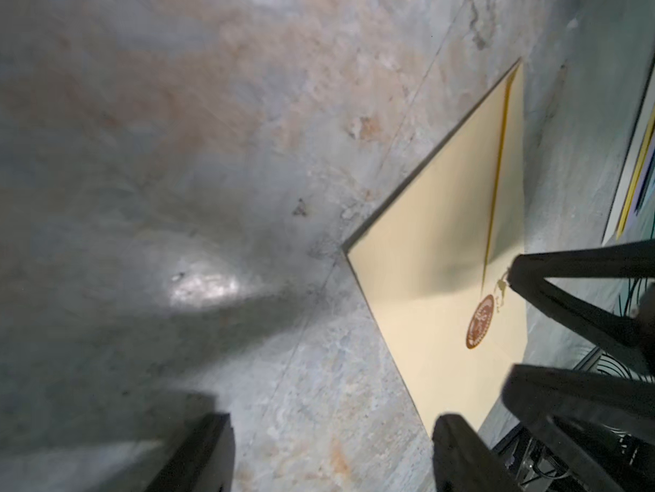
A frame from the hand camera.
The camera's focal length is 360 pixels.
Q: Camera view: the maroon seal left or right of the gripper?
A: Right
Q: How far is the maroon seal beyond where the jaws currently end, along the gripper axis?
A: Approximately 99 mm
